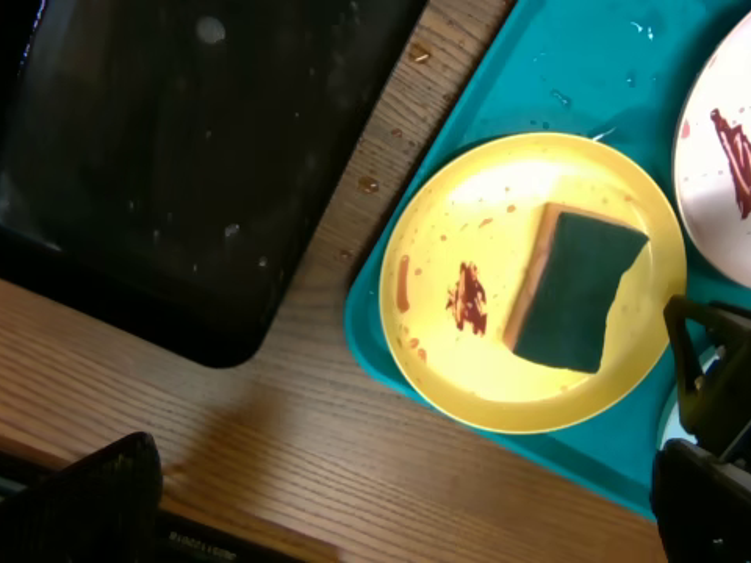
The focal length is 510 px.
**Question:** Estimate the camera's range to the black tray at (140, 141). Measure in cm. A rough figure will do. Format: JSON
**Answer:** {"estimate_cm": 29}

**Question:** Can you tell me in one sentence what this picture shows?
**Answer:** A yellow plate with reddish-brown stains and a green-topped sponge sits on a teal tray, next to a stained white plate and a black tray-like object on a wooden surface.

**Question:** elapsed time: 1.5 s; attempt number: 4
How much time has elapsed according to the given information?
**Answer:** 1.5 s

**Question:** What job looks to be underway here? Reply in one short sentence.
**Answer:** Dirty plates seem to be getting cleaned with a sponge.

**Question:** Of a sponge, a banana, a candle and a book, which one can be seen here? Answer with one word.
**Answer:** Sponge

**Question:** Looking at the image, does the black tray at (140, 141) sit to the right of the end effector? Format: JSON
**Answer:** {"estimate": false}

